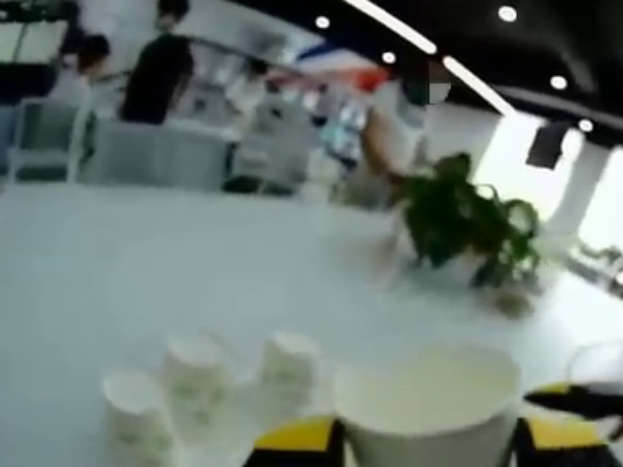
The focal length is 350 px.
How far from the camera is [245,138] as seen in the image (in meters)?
2.795

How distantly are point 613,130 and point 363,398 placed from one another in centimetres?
597.5

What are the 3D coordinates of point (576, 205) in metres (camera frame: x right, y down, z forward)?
(3.889, -0.529, 4.138)

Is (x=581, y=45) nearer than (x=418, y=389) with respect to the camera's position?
No

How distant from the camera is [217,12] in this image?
4109 mm

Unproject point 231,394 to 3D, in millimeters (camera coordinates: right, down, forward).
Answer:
(-94, 163, 339)

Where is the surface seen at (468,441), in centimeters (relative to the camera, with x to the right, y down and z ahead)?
(3.8, 5.5, 7.3)

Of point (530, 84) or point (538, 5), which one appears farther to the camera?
point (530, 84)

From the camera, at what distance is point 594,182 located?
3944 mm

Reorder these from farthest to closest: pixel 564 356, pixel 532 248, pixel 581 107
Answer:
pixel 581 107 → pixel 532 248 → pixel 564 356

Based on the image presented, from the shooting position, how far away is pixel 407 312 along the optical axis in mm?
631

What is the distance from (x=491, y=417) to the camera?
0.074 meters

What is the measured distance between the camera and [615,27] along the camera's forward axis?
1.788 metres

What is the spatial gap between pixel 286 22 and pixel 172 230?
5017 millimetres

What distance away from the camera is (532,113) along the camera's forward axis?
4805 mm

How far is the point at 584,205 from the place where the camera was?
4033 mm

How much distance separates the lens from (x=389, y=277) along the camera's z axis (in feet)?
2.563

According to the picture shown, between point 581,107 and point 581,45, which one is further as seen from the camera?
point 581,107

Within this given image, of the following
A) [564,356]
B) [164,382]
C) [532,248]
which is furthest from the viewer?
[532,248]

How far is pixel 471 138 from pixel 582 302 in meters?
5.355

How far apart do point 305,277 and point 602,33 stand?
350.2 centimetres

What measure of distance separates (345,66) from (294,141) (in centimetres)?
347.5

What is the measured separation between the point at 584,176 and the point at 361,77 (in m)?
3.981
